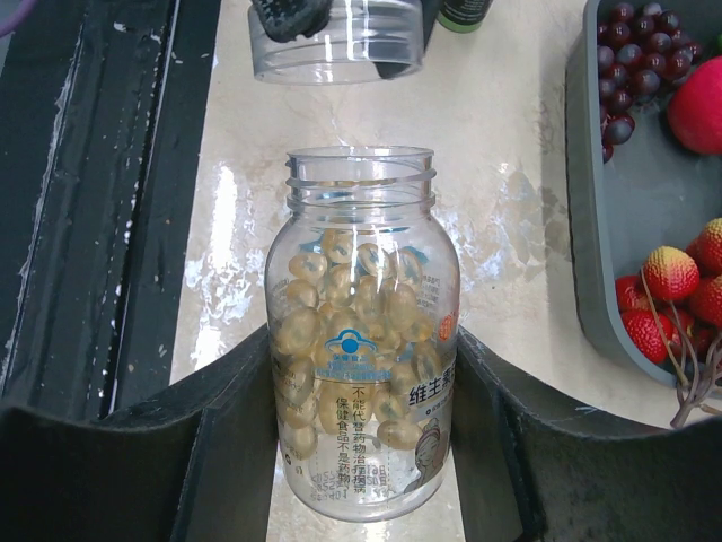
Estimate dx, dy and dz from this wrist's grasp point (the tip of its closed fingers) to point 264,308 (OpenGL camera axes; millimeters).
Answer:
(-76, -5, -179)

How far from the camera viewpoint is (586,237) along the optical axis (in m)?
0.33

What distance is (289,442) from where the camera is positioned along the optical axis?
11.3 cm

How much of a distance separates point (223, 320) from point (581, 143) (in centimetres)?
30.6

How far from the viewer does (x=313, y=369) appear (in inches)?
3.98

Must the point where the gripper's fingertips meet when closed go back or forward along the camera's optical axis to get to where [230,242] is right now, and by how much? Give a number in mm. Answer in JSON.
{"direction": "forward", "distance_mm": 187}

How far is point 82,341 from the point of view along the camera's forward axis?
0.993 ft

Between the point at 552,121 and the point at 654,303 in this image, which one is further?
the point at 552,121

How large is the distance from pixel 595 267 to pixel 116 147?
0.37m

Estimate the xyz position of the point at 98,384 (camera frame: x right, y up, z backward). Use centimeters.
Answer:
(-18.4, -7.2, -29.9)

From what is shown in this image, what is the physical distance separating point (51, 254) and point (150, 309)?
0.08 m

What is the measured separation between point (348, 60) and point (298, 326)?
0.06 meters

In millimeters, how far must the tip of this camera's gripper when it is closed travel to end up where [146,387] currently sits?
228

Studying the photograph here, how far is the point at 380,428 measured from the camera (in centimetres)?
10.4

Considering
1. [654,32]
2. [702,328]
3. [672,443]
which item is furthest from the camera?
[654,32]

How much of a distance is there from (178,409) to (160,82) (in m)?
0.36

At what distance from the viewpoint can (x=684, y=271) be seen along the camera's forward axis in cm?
29.7

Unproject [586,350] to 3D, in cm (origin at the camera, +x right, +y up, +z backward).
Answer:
(17.4, -5.8, -35.4)

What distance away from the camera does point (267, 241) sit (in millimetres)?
341

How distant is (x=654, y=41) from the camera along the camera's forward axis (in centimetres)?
36.8

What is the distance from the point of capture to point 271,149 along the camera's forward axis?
0.36 meters

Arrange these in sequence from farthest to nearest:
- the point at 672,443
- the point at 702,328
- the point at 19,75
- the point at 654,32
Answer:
1. the point at 654,32
2. the point at 19,75
3. the point at 702,328
4. the point at 672,443

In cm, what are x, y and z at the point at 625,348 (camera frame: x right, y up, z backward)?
(16.9, -4.7, -29.1)

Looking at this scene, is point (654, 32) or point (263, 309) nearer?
point (263, 309)

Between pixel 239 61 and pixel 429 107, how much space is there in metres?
0.17

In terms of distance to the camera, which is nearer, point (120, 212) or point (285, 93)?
point (120, 212)

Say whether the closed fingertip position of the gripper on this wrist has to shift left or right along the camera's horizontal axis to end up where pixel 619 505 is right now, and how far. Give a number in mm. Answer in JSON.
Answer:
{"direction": "right", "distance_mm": 30}
